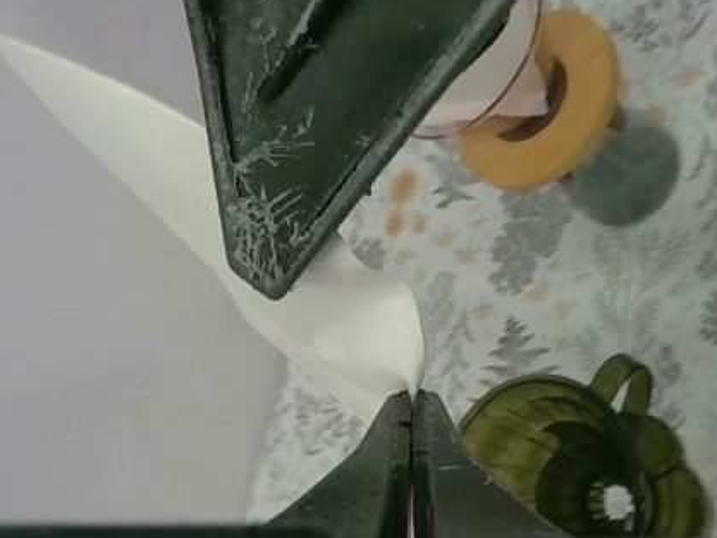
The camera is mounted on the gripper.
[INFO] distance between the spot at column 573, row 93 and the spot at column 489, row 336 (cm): 24.3
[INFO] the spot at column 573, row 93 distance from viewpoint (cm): 40.9
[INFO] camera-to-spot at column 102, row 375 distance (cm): 68.3
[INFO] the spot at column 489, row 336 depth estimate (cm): 58.6
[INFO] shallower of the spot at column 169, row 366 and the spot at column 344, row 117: spot at column 344, row 117
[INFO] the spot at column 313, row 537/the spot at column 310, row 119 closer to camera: spot at column 313, row 537
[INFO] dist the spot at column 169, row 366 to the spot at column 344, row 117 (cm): 65.4
